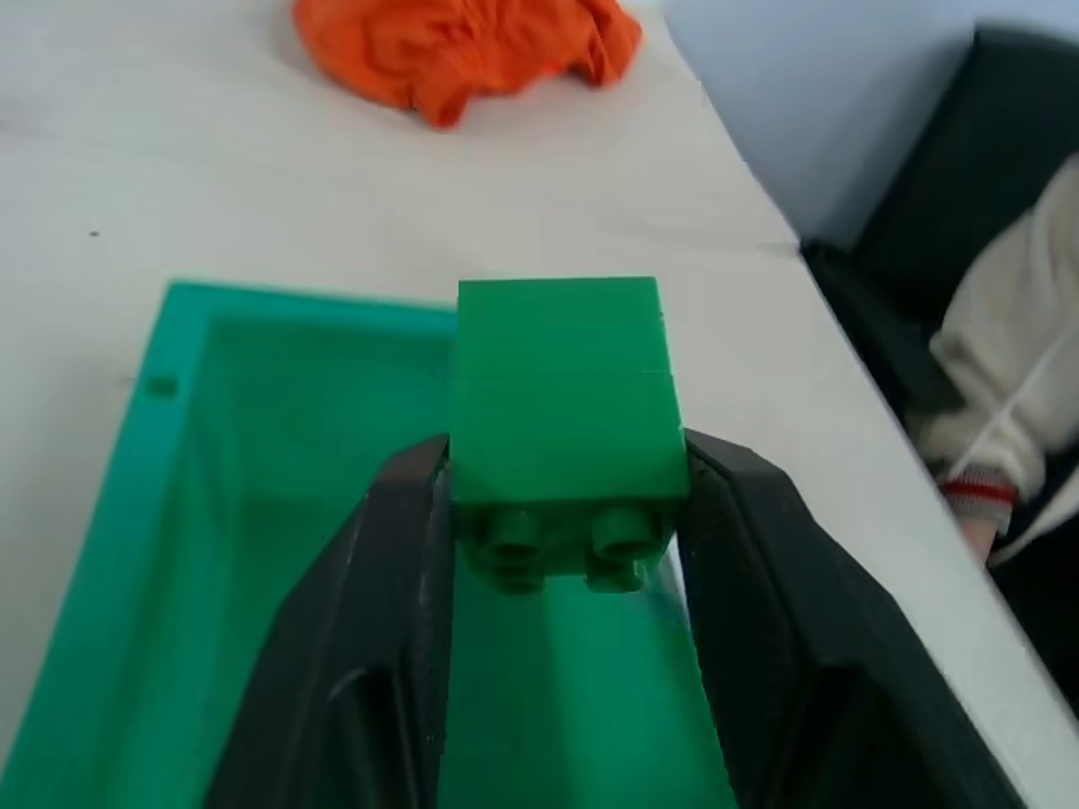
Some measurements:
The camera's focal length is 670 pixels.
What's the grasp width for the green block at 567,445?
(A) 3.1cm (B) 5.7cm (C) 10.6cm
(A)
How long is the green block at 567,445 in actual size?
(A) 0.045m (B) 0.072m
(A)
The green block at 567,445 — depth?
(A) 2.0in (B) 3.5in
(B)
